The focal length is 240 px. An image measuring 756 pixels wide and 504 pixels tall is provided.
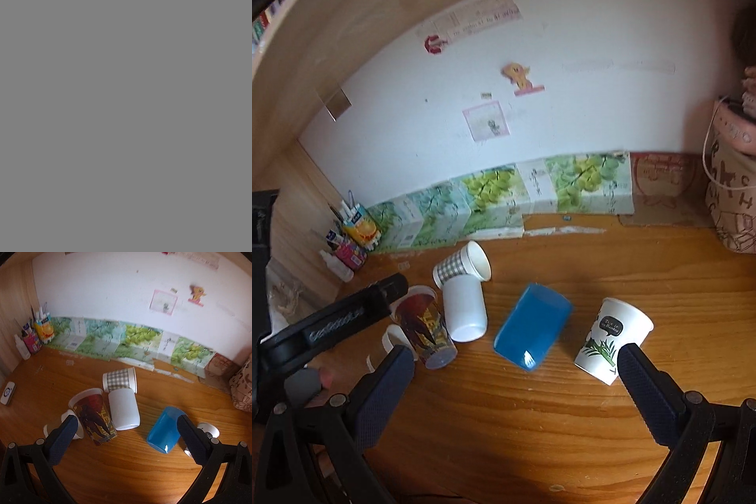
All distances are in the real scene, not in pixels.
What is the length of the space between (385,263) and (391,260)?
0.95 inches

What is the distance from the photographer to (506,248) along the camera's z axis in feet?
1.510

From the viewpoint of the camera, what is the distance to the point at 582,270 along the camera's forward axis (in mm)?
367

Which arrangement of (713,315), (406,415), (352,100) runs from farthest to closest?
(352,100), (406,415), (713,315)

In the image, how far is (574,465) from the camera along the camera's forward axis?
0.191 m

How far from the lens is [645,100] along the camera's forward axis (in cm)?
27.9

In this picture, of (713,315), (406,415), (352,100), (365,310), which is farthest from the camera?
(352,100)

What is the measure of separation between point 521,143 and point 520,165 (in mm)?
48

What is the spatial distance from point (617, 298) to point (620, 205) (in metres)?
0.195

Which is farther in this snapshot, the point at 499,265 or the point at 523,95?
the point at 499,265

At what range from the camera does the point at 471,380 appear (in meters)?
0.313

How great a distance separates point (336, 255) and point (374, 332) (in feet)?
1.004

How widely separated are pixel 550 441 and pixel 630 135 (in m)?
0.467

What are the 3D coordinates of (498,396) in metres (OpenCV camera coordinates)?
(-0.009, 0.191, 0.284)

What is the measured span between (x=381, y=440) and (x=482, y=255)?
38.3 cm

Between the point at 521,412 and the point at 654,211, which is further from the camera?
the point at 654,211

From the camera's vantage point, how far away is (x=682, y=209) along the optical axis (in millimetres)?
361

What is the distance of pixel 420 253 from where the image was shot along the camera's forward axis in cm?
55.9

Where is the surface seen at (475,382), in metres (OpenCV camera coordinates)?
(-0.043, 0.184, 0.310)

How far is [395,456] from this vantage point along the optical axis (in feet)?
0.845

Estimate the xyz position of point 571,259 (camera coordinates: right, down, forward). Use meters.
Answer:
(0.110, 0.013, 0.388)

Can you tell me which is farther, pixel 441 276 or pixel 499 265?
pixel 499 265

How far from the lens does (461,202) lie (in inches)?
22.44
